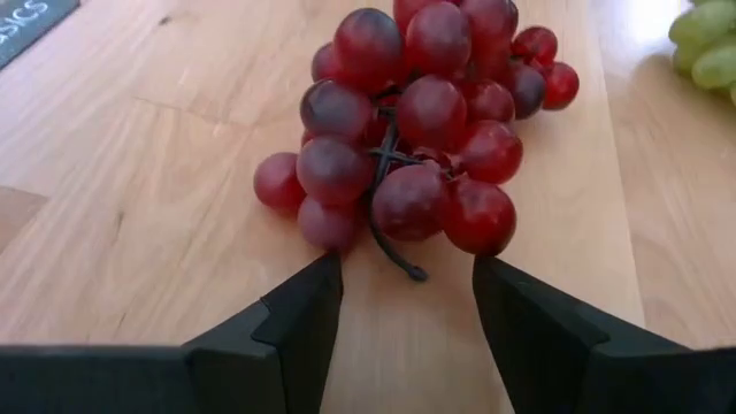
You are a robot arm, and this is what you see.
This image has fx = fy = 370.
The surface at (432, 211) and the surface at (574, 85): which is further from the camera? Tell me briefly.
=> My answer is the surface at (574, 85).
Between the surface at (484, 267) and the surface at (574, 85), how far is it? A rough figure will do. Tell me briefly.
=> Roughly 84 mm in a straight line.
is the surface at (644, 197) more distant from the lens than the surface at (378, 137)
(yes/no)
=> Yes.
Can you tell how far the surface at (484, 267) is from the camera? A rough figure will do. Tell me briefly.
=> 97 mm, roughly.
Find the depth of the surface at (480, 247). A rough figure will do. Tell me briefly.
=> It's 91 mm away.
